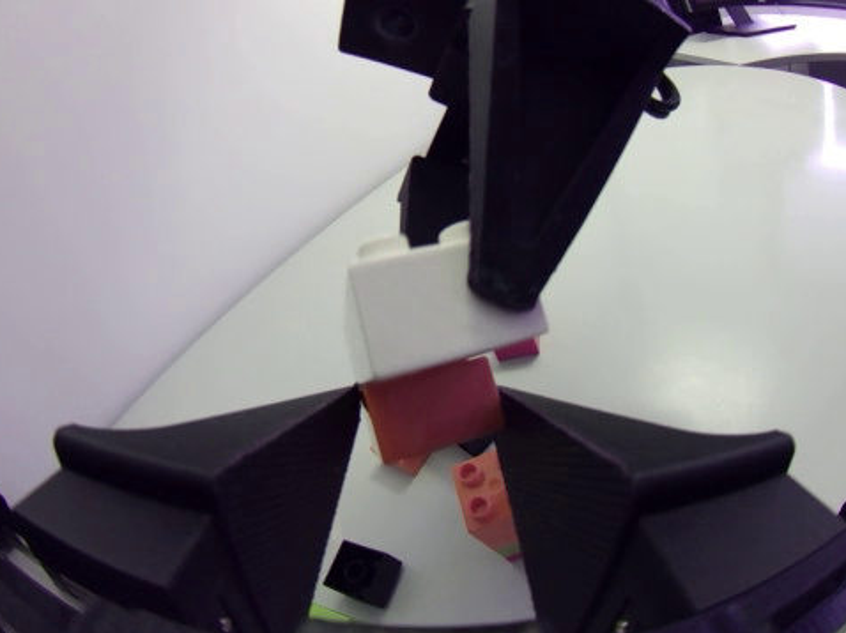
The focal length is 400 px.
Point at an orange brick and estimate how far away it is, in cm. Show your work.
Location: (434, 405)
Edges: (374, 425), (496, 394)
Apparent span = sqrt((496 - 374)^2 + (425 - 394)^2) = 126 px
Actual span ≈ 3.0 cm
Depth = focal length * actual span / apparent span = 400 * 3.0 / 126 = 9.5 cm
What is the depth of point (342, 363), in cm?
37.2
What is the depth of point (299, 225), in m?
0.71
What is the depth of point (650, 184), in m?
0.38
